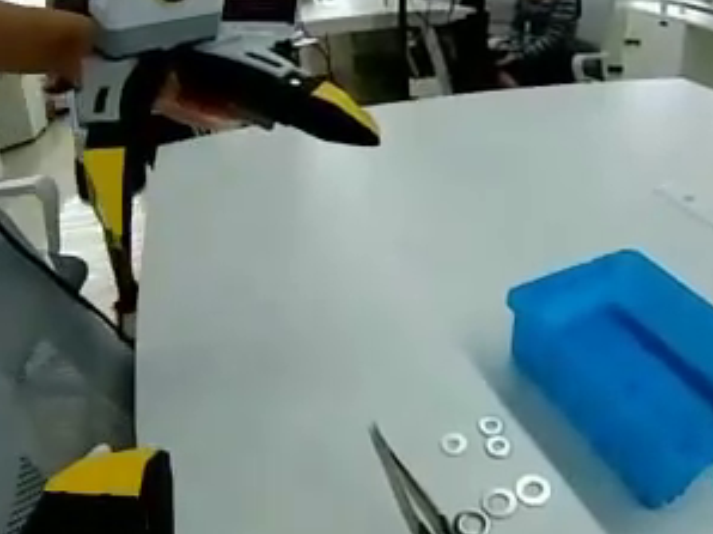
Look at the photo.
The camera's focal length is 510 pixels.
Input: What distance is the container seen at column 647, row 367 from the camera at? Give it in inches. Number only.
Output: 11.9
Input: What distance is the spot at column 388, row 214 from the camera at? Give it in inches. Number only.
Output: 20.4
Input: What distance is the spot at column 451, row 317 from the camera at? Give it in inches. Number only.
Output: 14.9
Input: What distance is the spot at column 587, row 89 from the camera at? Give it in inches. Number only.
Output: 35.4
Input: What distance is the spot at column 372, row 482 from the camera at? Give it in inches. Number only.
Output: 10.5
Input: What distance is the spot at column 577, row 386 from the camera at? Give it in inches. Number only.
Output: 10.4
